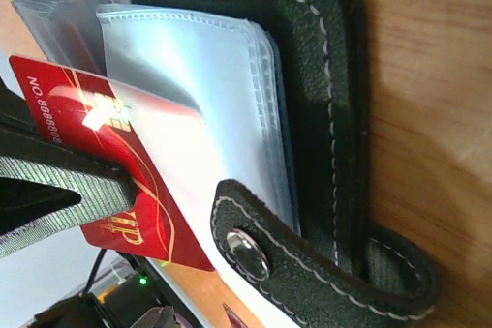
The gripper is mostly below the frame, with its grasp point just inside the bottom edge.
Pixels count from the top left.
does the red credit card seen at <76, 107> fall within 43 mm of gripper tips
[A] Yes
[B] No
B
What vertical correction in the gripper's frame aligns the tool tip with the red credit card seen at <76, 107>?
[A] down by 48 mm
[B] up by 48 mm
B
